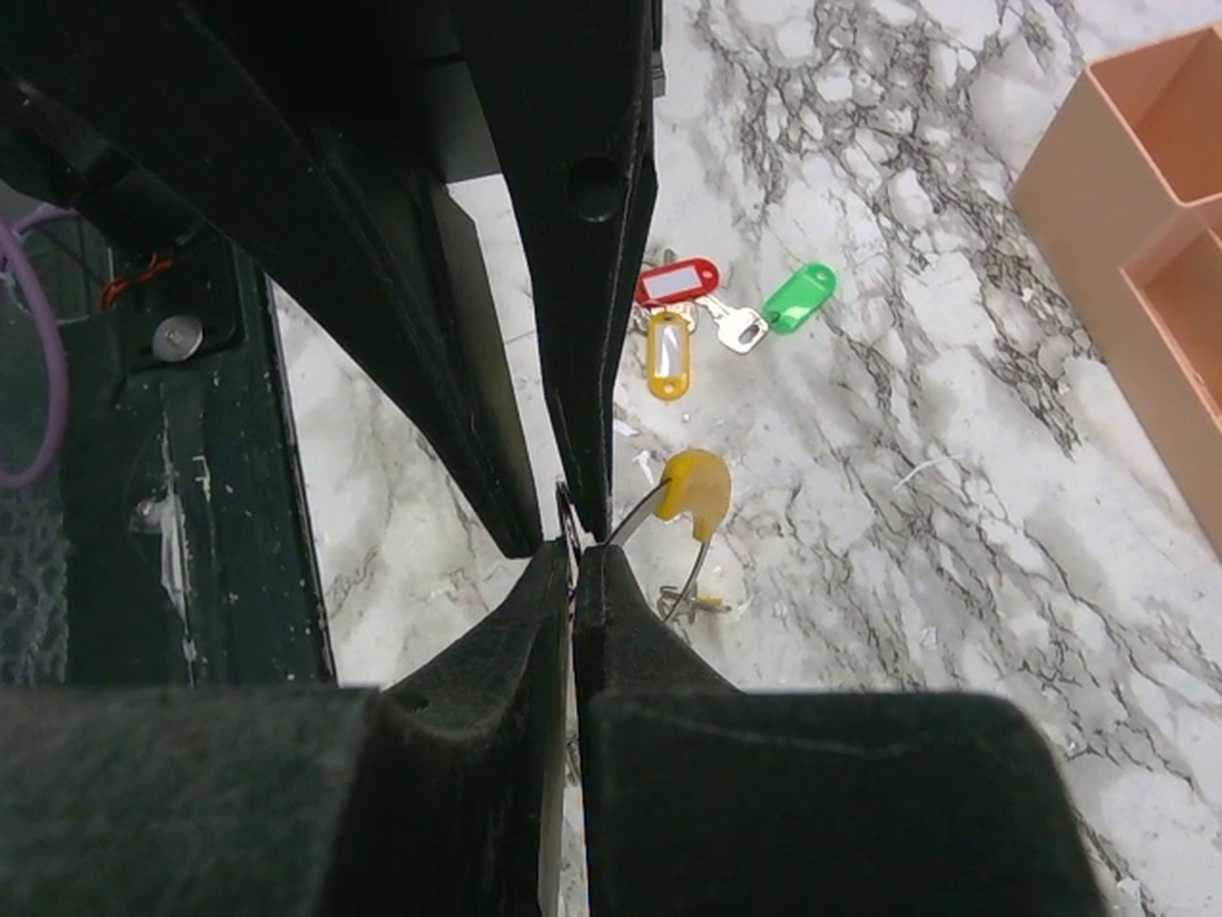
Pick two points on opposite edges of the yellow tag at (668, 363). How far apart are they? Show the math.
Physical span: about 4.9 cm
Edges: (668, 312), (668, 400)
Span in the image = 400 - 312 = 88 px
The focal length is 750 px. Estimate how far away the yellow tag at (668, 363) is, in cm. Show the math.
Depth = focal length * physical span / span in the image = 750 * 4.9 / 88 = 41.8 cm
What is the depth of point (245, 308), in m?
0.436
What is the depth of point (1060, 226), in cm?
38.2
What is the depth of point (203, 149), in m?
0.083
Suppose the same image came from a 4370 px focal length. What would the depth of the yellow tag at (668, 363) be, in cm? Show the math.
Depth = focal length * physical span / span in the image = 4370 * 4.9 / 88 = 243.3 cm
